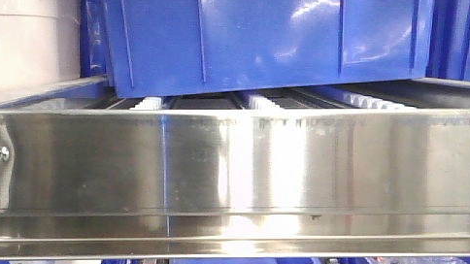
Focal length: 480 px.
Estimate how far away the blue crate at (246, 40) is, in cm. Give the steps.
Physical size ≈ 41.4 cm
Opposite edges: (110, 40), (428, 40)
Size in pixels = 428 - 110 = 318 px
Depth = focal length · physical size / size in pixels = 480 · 41.4 / 318 = 62.5 cm
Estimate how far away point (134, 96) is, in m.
0.653
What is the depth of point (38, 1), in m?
0.527
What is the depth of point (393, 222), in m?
0.315
